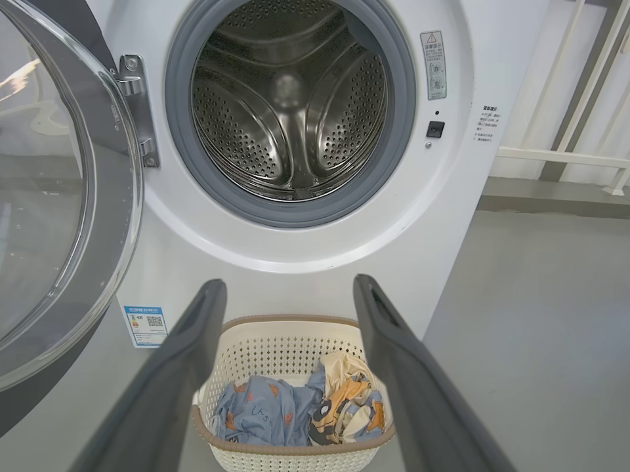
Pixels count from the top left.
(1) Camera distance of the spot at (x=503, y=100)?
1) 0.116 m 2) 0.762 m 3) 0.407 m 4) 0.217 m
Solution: 3)
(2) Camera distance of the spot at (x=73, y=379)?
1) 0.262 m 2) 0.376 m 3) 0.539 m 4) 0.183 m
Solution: 3)
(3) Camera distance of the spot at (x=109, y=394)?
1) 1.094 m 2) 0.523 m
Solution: 2)
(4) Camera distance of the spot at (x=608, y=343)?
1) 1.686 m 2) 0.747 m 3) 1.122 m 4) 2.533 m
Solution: 2)
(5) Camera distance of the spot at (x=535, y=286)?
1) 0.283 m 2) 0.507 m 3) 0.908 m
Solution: 3)
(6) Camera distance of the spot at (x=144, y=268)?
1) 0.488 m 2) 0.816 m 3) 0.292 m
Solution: 1)
